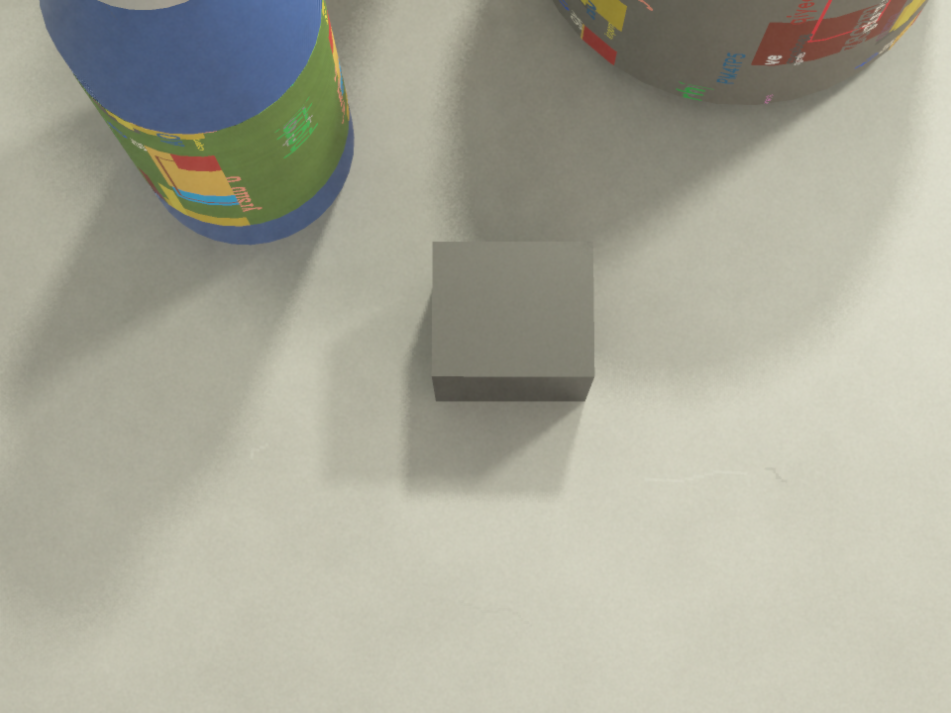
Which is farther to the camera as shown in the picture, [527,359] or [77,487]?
[77,487]

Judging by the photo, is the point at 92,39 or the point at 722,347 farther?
the point at 722,347

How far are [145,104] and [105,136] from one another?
9.1 centimetres

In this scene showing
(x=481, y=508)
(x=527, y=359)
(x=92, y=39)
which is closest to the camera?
(x=92, y=39)

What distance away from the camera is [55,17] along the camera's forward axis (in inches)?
10.10

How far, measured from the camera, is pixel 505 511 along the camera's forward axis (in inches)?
13.13

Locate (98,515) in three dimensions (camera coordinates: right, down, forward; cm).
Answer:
(-7.4, 3.1, 33.4)

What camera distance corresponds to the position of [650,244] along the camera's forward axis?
13.51 inches

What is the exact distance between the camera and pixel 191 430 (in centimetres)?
33.7

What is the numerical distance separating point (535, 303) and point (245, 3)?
87 millimetres

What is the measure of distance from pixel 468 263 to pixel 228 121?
0.060 m

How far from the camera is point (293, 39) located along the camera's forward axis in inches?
10.32

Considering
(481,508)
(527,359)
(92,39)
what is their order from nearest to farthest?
(92,39)
(527,359)
(481,508)

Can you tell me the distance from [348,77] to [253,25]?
0.097 metres

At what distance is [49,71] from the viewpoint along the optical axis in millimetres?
350

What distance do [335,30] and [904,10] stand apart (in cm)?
11.4

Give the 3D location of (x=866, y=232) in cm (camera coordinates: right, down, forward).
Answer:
(7.9, -2.5, 34.3)

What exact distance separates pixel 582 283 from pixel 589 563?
0.057 meters

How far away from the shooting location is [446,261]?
0.313 meters

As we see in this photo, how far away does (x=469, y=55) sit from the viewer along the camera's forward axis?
1.150 feet

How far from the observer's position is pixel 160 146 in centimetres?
28.1

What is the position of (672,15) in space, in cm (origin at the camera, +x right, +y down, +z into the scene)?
(3.5, -6.1, 30.6)
